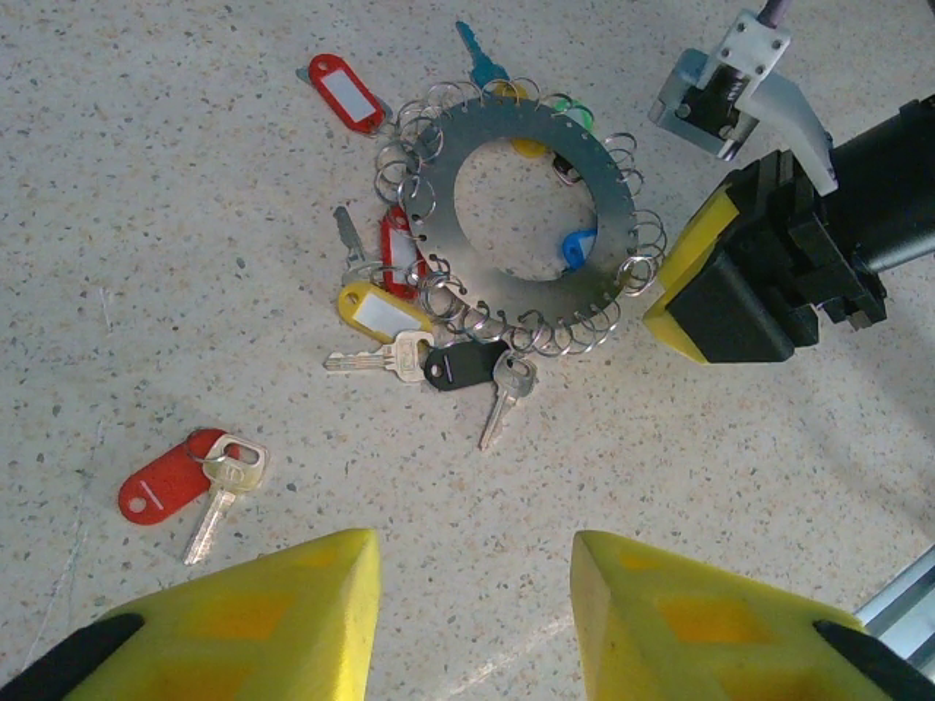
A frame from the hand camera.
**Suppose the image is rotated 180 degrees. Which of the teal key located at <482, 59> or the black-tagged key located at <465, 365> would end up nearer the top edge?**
The black-tagged key

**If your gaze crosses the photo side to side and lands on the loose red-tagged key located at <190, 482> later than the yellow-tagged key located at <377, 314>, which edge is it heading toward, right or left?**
Left

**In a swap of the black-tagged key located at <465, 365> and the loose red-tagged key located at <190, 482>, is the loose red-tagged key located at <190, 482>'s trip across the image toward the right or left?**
Right

